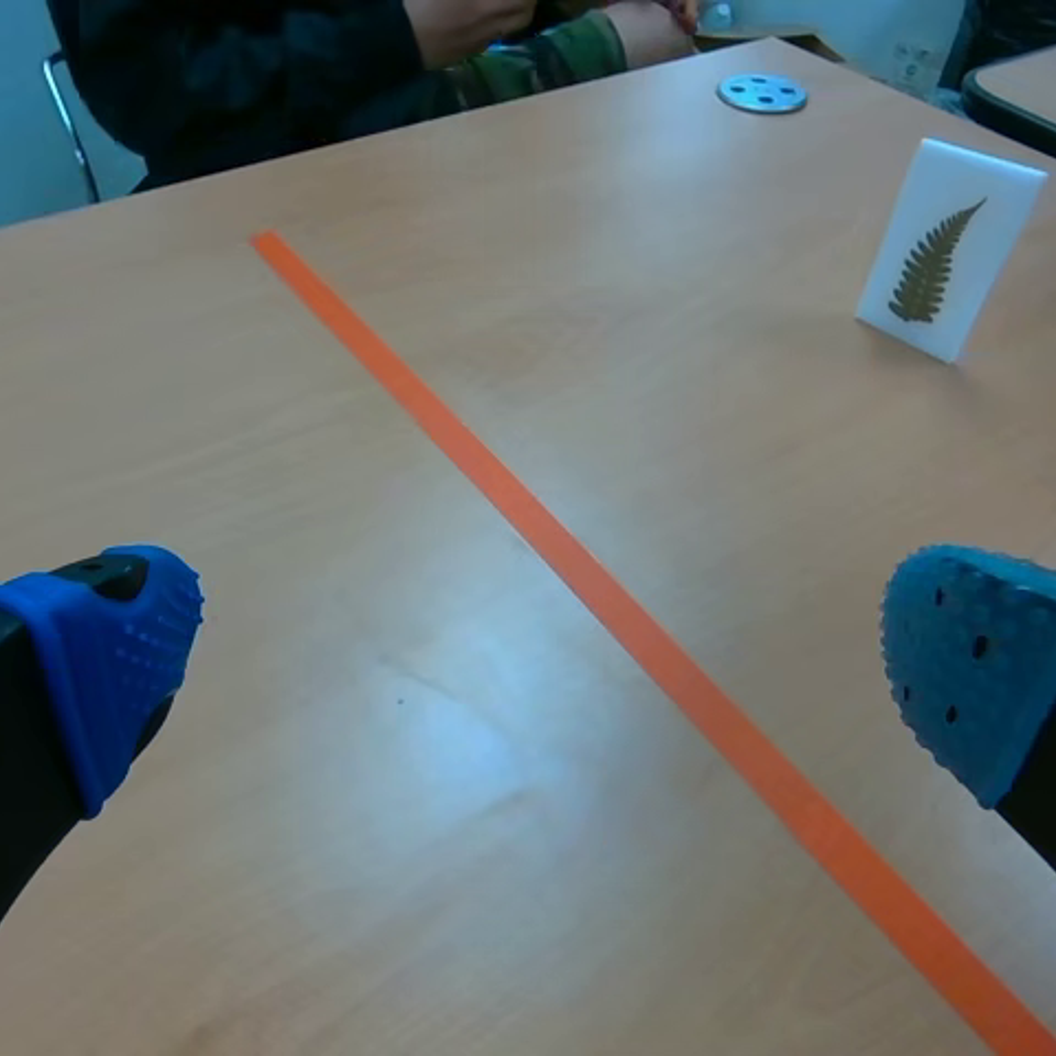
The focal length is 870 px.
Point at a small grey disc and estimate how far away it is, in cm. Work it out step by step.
Location: (764, 93)
Edges: (718, 94), (806, 94)
Apparent size = 806 - 718 = 88 px
True size ~ 7.1 cm
Depth = focal length * true size / apparent size = 870 * 7.1 / 88 = 70.2 cm
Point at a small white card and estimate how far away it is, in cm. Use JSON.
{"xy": [949, 247], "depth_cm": 43.6}
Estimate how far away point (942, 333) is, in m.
0.460
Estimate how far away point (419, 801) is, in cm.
30.6
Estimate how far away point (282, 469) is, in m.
0.409
